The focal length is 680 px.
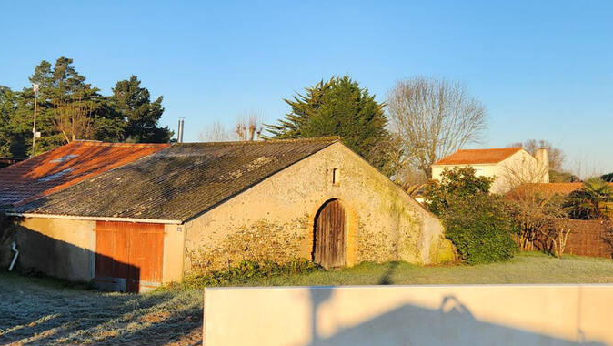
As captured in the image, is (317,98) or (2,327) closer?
(2,327)

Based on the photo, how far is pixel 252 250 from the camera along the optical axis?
20.4 meters

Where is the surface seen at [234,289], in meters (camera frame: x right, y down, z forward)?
(-0.93, 1.48, 8.69)

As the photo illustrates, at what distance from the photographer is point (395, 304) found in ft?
29.8

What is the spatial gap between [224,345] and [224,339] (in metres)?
0.08

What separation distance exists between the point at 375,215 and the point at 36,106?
3742 centimetres

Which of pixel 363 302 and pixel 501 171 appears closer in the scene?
pixel 363 302

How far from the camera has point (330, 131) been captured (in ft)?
144

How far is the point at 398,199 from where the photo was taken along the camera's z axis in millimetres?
25257

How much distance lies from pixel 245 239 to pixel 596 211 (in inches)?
792

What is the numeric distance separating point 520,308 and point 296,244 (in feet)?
41.5

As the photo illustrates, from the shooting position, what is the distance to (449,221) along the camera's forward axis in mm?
27236

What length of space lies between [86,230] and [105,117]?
33285 millimetres

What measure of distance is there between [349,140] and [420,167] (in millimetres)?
8544

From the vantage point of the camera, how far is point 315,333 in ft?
29.2

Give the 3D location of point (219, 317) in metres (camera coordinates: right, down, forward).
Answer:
(-1.11, 1.83, 8.66)

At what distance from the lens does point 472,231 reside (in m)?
27.0

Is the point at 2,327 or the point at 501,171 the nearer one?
the point at 2,327

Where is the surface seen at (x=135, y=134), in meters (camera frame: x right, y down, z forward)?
(-13.53, -3.06, 53.27)

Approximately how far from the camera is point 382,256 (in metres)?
24.6

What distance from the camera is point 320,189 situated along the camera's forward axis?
887 inches

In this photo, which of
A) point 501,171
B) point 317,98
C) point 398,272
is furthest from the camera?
point 501,171

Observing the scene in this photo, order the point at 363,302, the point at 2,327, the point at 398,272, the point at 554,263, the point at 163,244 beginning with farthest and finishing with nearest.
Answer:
the point at 554,263 > the point at 398,272 > the point at 163,244 > the point at 2,327 > the point at 363,302
